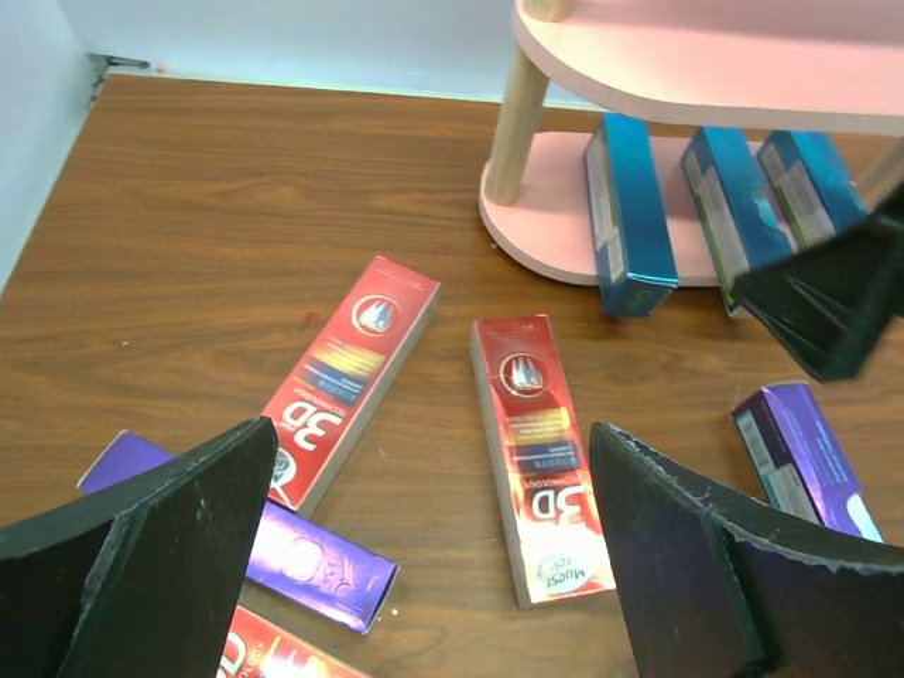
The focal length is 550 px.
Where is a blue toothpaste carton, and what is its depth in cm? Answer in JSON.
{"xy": [636, 262], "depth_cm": 40.6}
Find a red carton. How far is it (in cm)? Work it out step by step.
Pixel: (551, 519)
Edge pixels: (514, 318), (567, 597)
Apparent size = √((567 − 514)² + (597 − 318)²) = 284 px
Real size ≈ 19.1 cm
Depth = focal length × real size ÷ apparent size = 550 × 19.1 ÷ 284 = 37.0 cm
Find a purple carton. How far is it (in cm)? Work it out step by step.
Pixel: (808, 479)
Edge pixels: (765, 492), (842, 454)
Apparent size = √((842 − 765)² + (492 − 454)²) = 86 px
Real size ≈ 5.7 cm
Depth = focal length × real size ÷ apparent size = 550 × 5.7 ÷ 86 = 36.5 cm
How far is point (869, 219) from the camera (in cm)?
20.4
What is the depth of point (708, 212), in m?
0.488
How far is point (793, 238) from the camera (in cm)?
51.0
